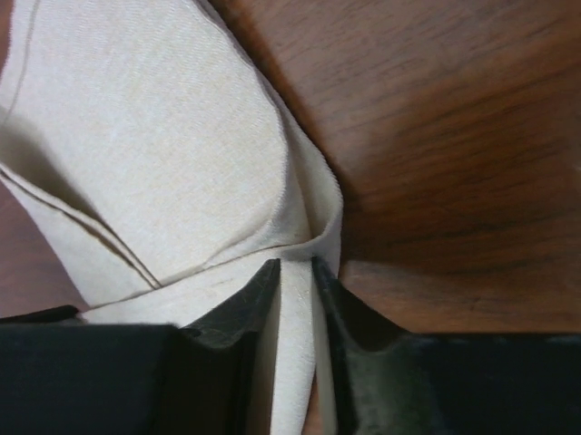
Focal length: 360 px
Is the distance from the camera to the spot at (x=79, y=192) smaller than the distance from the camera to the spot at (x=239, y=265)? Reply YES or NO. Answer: NO
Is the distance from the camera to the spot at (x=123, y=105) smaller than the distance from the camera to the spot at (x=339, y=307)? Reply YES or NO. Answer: NO
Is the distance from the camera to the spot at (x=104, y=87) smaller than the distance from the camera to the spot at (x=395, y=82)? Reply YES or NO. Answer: NO
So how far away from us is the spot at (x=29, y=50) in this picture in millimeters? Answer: 187 mm
